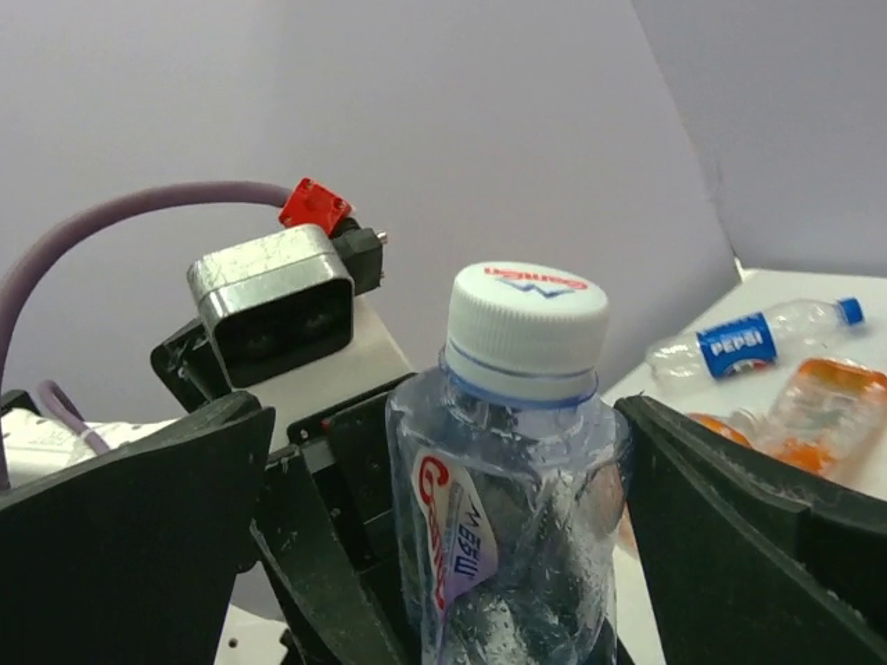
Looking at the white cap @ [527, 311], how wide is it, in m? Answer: ~0.029 m
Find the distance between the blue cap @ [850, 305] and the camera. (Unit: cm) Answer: ~65.4 cm
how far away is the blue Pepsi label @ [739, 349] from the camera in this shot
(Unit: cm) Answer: ~68.5 cm
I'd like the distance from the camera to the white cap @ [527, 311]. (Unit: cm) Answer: ~10.9 cm
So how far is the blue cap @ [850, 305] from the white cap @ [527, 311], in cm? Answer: ~69.1 cm
